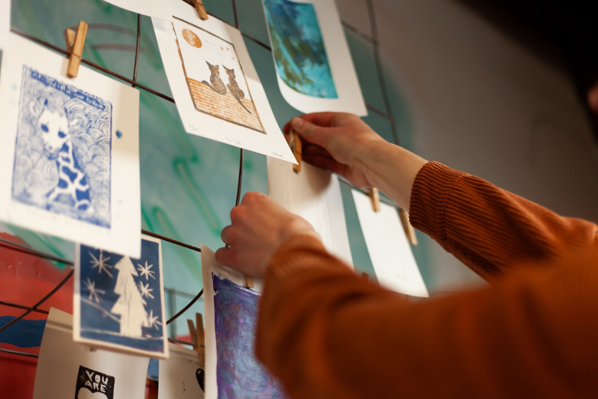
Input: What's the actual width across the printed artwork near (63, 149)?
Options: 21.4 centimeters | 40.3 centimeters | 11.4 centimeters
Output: 11.4 centimeters
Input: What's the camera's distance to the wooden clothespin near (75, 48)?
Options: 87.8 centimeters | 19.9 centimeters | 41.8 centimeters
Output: 87.8 centimeters
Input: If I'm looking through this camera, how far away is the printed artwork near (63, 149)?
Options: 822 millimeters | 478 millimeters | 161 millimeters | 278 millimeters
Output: 822 millimeters
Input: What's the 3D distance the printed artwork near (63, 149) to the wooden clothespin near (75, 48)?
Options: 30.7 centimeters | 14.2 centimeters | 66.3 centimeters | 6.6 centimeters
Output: 14.2 centimeters
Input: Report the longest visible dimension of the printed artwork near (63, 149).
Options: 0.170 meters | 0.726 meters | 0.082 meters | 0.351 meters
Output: 0.170 meters
